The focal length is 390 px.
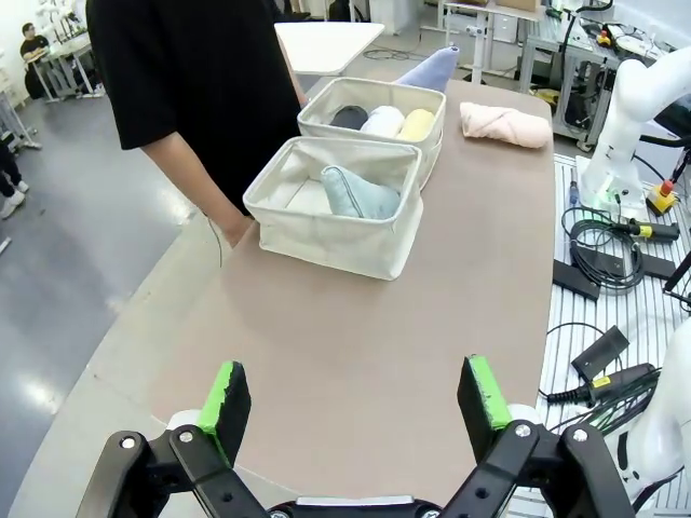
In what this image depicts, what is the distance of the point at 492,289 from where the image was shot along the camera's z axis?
0.648 m

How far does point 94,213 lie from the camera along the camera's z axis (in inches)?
93.47

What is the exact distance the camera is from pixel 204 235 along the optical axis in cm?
205.8

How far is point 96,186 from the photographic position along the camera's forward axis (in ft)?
8.474

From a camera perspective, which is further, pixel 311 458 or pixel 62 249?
pixel 62 249

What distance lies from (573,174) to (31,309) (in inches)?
113.09

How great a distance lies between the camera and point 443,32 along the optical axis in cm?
401.4

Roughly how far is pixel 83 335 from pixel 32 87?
4848mm

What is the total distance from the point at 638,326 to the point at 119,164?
333.3 centimetres

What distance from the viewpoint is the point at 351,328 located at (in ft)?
2.064

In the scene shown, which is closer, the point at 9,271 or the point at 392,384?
the point at 392,384

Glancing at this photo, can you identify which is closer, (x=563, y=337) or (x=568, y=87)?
(x=563, y=337)

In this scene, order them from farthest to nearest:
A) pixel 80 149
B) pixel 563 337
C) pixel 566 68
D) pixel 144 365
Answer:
pixel 80 149 > pixel 566 68 > pixel 144 365 > pixel 563 337

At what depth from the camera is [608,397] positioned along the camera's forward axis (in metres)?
0.606

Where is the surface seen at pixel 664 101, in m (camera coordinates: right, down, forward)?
(0.748, -0.378, 0.629)

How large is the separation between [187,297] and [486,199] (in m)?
1.515

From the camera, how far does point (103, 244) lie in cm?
216.8

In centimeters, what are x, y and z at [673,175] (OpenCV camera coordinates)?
(204.4, -55.0, 175.8)

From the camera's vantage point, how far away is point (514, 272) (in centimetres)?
66.6

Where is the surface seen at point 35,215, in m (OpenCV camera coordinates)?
(-2.542, -0.400, 2.481)

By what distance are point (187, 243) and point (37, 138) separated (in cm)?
332.2

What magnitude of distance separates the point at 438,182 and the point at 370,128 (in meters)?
0.189

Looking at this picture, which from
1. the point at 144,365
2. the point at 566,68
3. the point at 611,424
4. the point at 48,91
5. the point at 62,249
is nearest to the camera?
the point at 611,424
